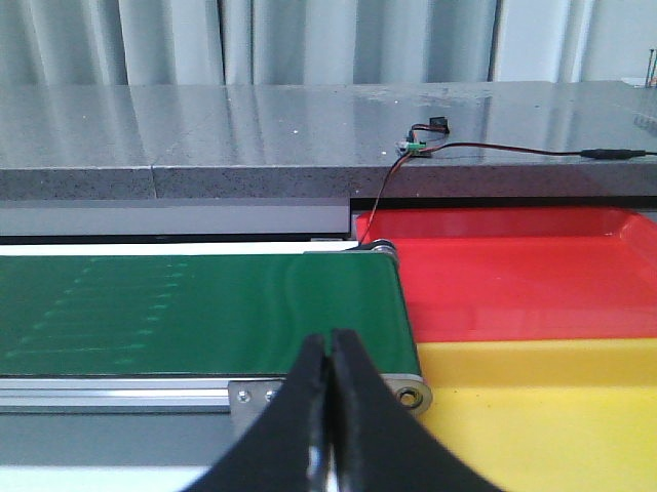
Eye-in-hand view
Operator: Sideways and up-down adjustment to point the claw at the yellow plastic tray at (544, 411)? In centimetres, please. Answer in a sentence.
Robot: For the TCP to aim directly at the yellow plastic tray at (544, 411), the required in-plane correction is 14.5 cm right and 16.5 cm down.
Operator: How far do I shift left or right to line up with the long green conveyor belt at (196, 313)? In centimetres, please. Answer in a sentence.
Robot: The left/right displacement of the long green conveyor belt at (196, 313) relative to the tool tip is 9.3 cm left.
Operator: How much farther forward along the gripper's axis is the yellow plastic tray at (544, 411) than the fingertips? In centimetres, please. Answer in a sentence.
Robot: Ignoring sideways offset, the yellow plastic tray at (544, 411) is ahead of the fingertips along the gripper's axis by 18.7 cm.
Operator: Teleop check — nudging the hand 30 cm forward, would it still be short of the long green conveyor belt at (196, 313)? (Y/N)
Robot: N.
